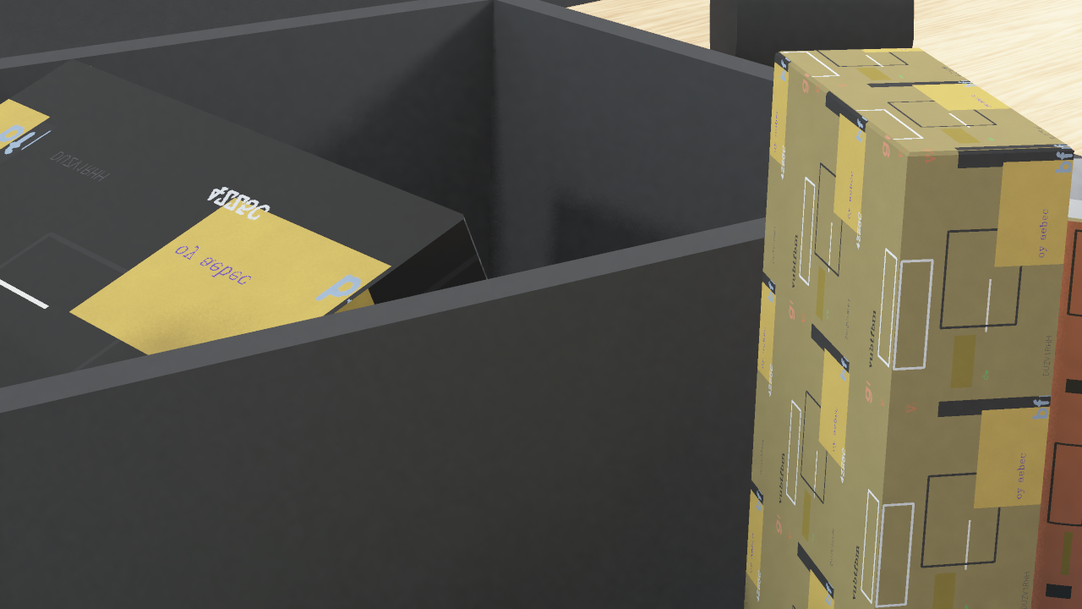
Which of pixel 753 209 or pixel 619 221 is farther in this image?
pixel 619 221

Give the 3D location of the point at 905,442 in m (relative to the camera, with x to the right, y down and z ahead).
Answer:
(0.081, 0.031, 0.575)

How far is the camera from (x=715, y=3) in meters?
1.07

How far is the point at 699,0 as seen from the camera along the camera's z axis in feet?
5.20

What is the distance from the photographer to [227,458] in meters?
0.62

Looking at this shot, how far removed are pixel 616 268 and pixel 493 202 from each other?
13.53 inches

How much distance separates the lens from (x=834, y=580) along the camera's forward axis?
0.61 m

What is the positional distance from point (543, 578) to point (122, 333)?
13.1cm

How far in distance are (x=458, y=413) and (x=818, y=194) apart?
11.2 cm

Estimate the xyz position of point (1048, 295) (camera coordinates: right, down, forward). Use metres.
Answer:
(0.112, -0.002, 0.571)

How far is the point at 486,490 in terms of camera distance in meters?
0.67

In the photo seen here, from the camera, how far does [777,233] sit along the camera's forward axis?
0.65 m

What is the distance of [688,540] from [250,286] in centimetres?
14.2

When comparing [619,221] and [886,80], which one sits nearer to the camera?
[886,80]

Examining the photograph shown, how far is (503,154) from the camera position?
1.01m

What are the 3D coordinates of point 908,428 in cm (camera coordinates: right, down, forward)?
(8.2, 2.7, 57.4)

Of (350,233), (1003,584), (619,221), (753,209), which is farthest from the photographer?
(619,221)

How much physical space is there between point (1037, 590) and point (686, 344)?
12.9 centimetres

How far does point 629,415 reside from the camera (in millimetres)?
697

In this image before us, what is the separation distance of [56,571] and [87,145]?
0.767 ft

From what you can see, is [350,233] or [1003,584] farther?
[350,233]

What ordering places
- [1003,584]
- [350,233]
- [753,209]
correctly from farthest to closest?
[753,209] → [350,233] → [1003,584]

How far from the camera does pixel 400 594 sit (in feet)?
2.17
